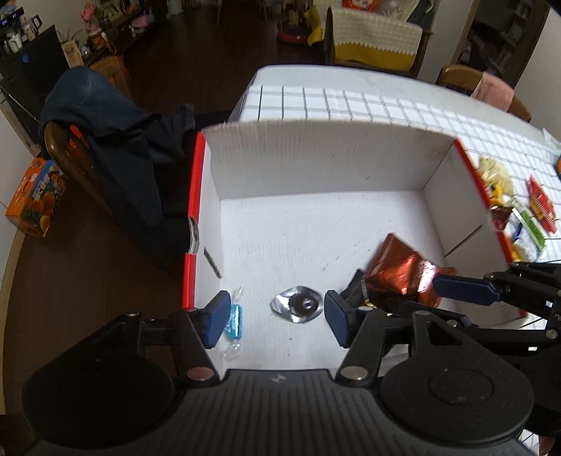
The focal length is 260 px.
Query: Give your best guess for how wide the foil chocolate is. (Unit: centimetres)
Result: About 4.6 cm.
Query: How far is the foil chocolate at [298, 308] away from the box at [316, 165]? (Unit: centimetres)
Result: About 15.0 cm.
